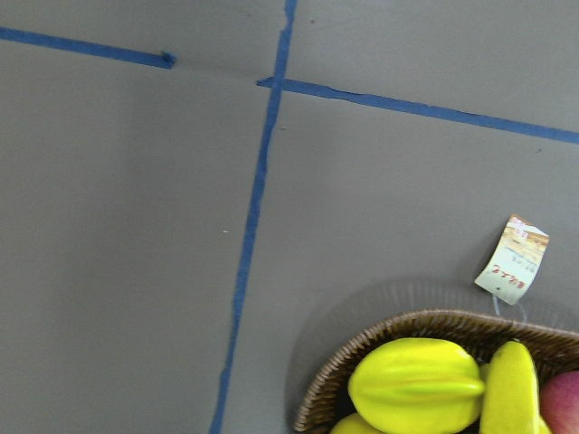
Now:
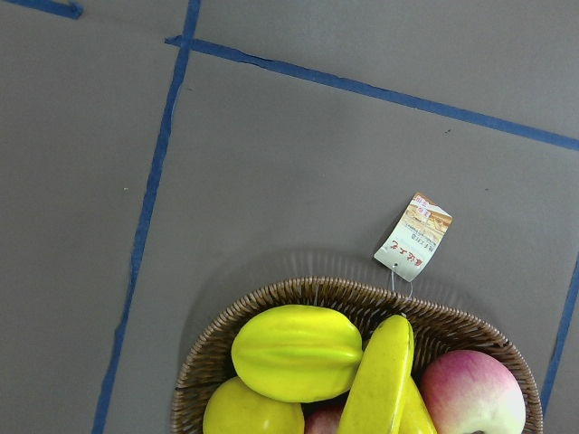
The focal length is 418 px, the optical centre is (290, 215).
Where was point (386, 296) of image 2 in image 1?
[501, 323]
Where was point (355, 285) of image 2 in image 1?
[470, 314]
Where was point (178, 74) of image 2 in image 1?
[271, 115]
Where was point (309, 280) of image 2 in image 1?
[424, 313]
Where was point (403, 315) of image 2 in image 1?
[517, 340]
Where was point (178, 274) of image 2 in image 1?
[281, 312]
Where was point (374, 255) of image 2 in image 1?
[475, 280]
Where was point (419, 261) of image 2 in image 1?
[522, 284]
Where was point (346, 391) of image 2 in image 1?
[473, 424]
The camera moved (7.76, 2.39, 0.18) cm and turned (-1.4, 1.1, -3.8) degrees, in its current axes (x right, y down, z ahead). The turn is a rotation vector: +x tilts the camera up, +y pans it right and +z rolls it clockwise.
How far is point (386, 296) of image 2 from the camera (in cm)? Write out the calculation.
Match in image 1: (501, 323)
Lens distortion: small
Corrected for the turn = (501, 323) rotated by (1.4, -1.1, 3.8) degrees = (483, 324)
Disparity in x = 483 - 386 = 97 px
Pixels from centre = 483 - 290 = 193 px
Depth = (focal length * move right - pixels from centre * move ahead) / disparity = (418 * 7.76 - 193 * 0.18) / 97 = (3243.68 - 34.74) / 97 = 3208.94 / 97 = 33.1 cm
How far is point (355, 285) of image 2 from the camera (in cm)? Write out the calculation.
Match in image 1: (470, 314)
Lens distortion: small
Corrected for the turn = (470, 314) rotated by (1.4, -1.1, 3.8) degrees = (453, 314)
Disparity in x = 453 - 355 = 98 px
Pixels from centre = 453 - 290 = 163 px
Depth = (focal length * move right - pixels from centre * move ahead) / disparity = (418 * 7.76 - 163 * 0.18) / 98 = (3243.68 - 29.34) / 98 = 3214.34 / 98 = 32.8 cm
